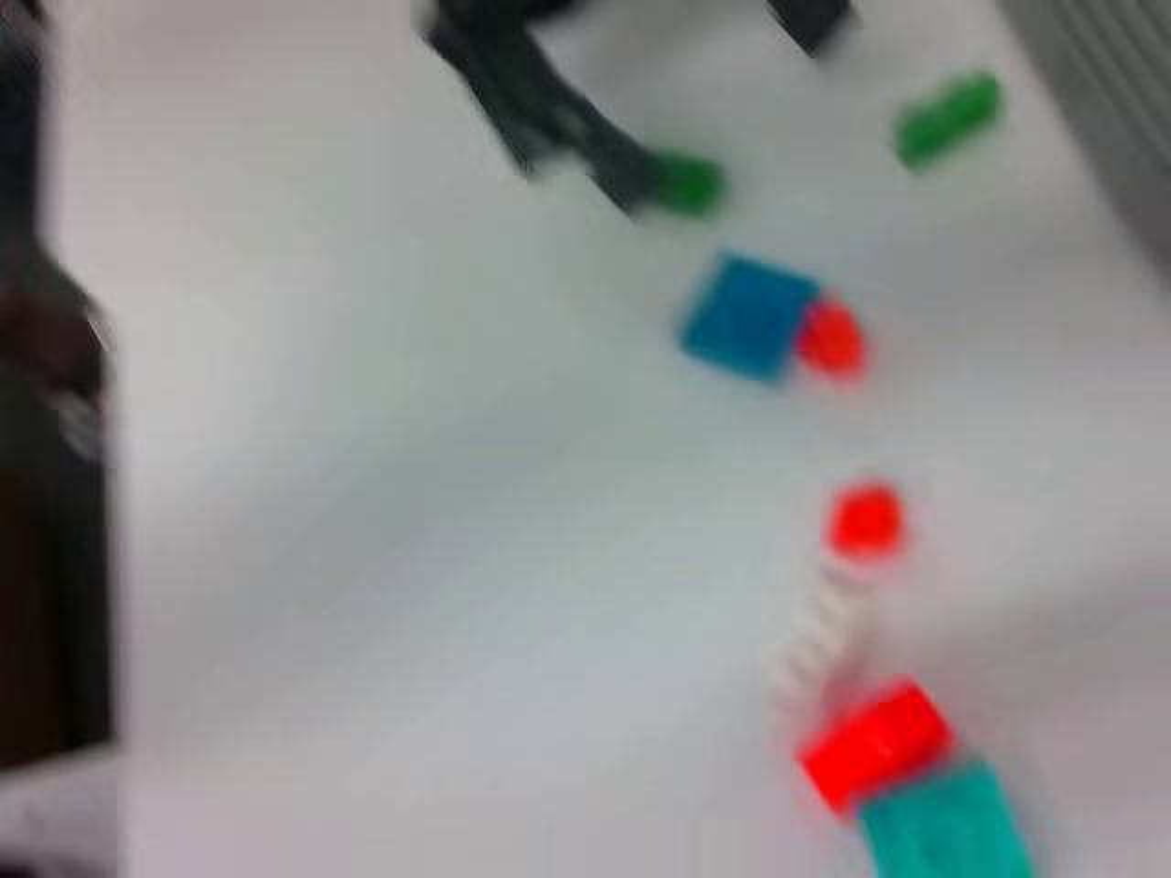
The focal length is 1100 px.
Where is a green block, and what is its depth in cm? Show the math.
Location: (934, 127)
Edge pixels: (896, 148), (1000, 87)
Span in the image = √((1000 - 896)² + (148 - 87)²) = 121 px
Physical span ≈ 3.5 cm
Depth = focal length · physical span / span in the image = 1100 · 3.5 / 121 = 31.8 cm
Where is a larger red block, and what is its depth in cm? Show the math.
Location: (897, 736)
Edge pixels: (816, 787), (936, 710)
Span in the image = √((936 - 816)² + (787 - 710)²) = 143 px
Physical span ≈ 3.3 cm
Depth = focal length · physical span / span in the image = 1100 · 3.3 / 143 = 25.4 cm
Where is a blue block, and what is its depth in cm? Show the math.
Location: (741, 330)
Edge pixels: (705, 295), (794, 337)
Span in the image = √((794 - 705)² + (337 - 295)²) = 98 px
Physical span ≈ 2.9 cm
Depth = focal length · physical span / span in the image = 1100 · 2.9 / 98 = 32.6 cm
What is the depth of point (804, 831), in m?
0.261
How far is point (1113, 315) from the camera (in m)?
0.307
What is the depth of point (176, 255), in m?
0.385
